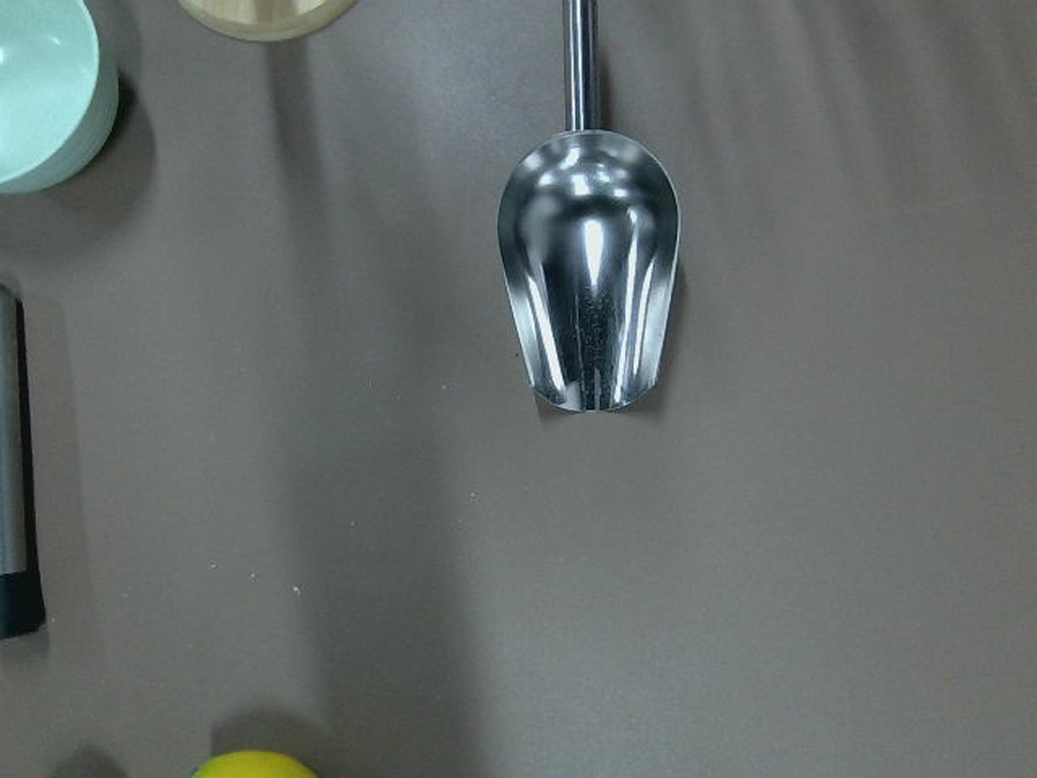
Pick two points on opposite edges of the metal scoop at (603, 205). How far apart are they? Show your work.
Physical size: about 9.2 cm
Edges: (501, 205), (676, 205)
Size in pixels = 676 - 501 = 175 px
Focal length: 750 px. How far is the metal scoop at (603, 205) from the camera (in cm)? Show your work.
Depth = focal length * physical size / size in pixels = 750 * 9.2 / 175 = 39.4 cm
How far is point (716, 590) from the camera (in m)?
0.407
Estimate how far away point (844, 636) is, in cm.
39.9
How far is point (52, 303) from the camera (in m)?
0.457
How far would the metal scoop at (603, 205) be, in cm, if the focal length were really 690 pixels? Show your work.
Depth = focal length * physical size / size in pixels = 690 * 9.2 / 175 = 36.3 cm
